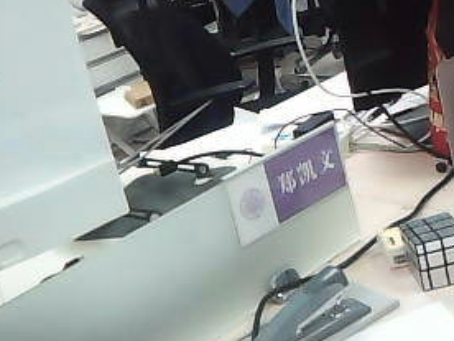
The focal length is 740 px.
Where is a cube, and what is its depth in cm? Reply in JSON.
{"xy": [436, 241], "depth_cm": 80.3}
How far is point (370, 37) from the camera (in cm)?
122.3
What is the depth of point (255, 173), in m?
0.852
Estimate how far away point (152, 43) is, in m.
2.398
